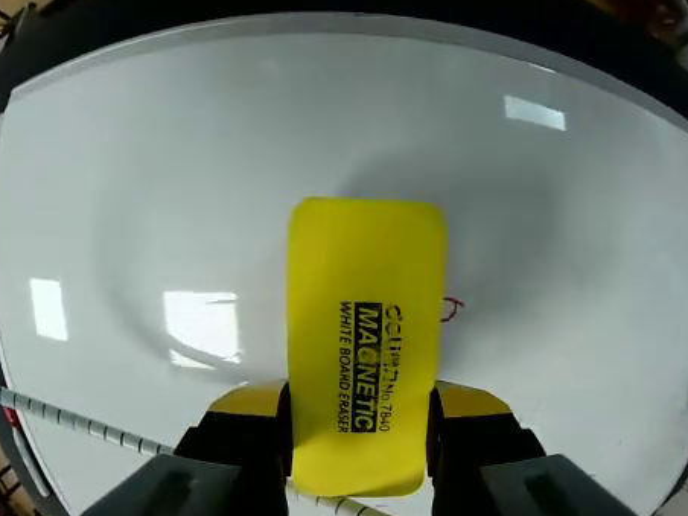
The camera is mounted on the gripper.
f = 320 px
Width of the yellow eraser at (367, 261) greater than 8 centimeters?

nope

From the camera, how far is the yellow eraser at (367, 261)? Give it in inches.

3.5

